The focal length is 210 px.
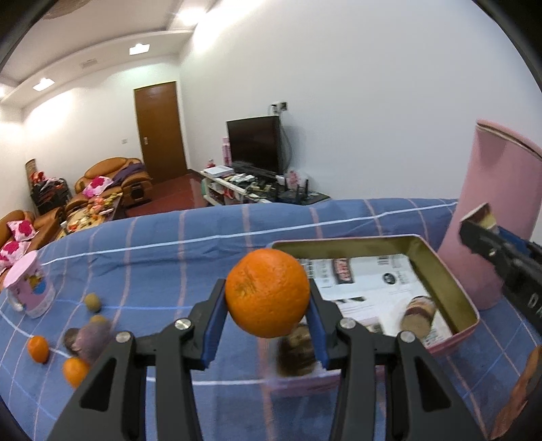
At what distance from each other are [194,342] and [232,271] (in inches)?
1.72

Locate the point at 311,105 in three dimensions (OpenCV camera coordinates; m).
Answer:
(0.314, -0.844, 1.181)

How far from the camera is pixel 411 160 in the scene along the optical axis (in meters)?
0.796

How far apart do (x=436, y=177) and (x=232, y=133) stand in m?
1.735

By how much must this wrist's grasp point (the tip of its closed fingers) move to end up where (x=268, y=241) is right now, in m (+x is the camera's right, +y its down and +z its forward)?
(0.005, -0.023, 0.128)

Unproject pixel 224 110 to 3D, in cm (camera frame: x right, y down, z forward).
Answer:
(-47.7, -144.5, 213.1)

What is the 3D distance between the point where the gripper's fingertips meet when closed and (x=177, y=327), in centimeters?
6.8

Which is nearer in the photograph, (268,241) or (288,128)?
(268,241)

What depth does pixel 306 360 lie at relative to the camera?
0.137 metres

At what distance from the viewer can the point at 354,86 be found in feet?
2.859

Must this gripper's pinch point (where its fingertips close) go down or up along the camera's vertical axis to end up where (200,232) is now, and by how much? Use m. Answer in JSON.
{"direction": "up", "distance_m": 0.034}

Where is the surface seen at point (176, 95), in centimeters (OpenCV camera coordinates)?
(-180.0, -277.8, 328.3)

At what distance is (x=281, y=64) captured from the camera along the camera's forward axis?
3.965ft

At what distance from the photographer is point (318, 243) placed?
22.8 cm

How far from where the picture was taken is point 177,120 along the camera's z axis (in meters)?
3.538

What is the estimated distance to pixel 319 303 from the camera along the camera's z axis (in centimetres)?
9.3

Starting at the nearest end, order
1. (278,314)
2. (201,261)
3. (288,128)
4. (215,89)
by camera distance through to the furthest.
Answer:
(278,314)
(201,261)
(288,128)
(215,89)

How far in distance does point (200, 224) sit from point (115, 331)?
0.181 meters

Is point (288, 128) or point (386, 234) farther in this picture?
point (288, 128)

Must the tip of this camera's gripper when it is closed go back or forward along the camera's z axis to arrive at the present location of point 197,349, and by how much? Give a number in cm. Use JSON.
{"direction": "back", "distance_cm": 6.5}

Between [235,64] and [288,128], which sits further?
[235,64]

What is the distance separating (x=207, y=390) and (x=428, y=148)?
3.678 feet

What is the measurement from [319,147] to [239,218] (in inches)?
47.74

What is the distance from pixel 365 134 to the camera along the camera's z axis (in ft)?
3.165

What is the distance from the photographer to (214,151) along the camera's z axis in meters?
2.748

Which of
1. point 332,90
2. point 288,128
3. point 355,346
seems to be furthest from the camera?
point 288,128

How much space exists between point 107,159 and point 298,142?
346.6cm
